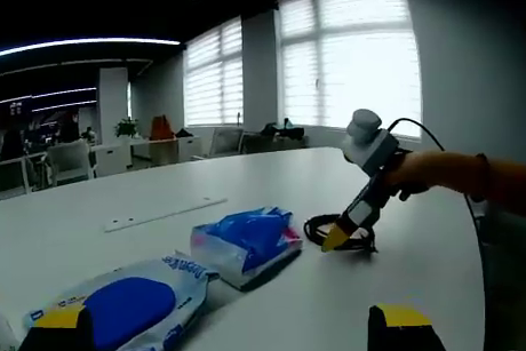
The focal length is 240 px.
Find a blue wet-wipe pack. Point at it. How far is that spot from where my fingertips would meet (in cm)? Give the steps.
Where the fingertips would meet: at (231, 290), depth ~ 12.4 cm
Blue wet-wipe pack: at (252, 244), depth ~ 28.4 cm
Ahead = object depth - fingertip depth = 28.4 - 12.4 = 16.0 cm
Right of the fingertips ~ 2.1 cm
Down from the fingertips ~ 0.6 cm
Straight-line distance = sqrt(ahead**2 + right**2 + down**2) = sqrt(16.0**2 + 2.1**2 + 0.6**2) = 16.1 cm
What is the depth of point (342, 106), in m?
2.33
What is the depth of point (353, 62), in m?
2.06
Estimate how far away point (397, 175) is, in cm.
25.9
